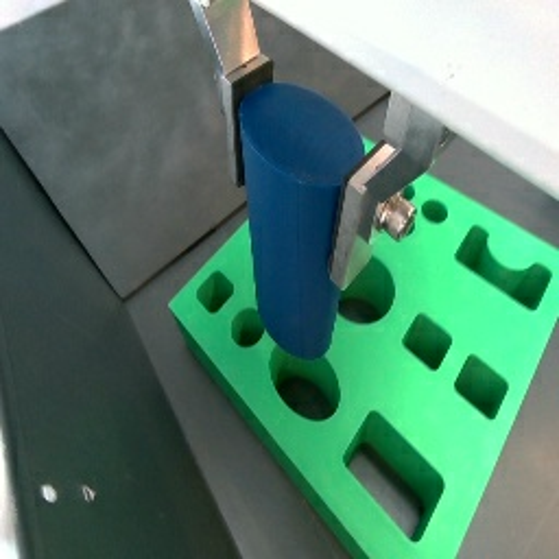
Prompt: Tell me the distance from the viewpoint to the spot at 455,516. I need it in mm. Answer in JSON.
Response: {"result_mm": 191}

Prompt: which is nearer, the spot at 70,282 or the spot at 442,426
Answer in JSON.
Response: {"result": "spot at 442,426"}

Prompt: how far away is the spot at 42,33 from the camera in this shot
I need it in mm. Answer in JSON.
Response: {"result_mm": 309}

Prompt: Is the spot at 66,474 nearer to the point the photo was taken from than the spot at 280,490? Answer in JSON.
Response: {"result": true}

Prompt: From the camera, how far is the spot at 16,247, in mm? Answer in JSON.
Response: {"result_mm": 227}

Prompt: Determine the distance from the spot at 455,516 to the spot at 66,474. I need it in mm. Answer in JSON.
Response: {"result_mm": 203}

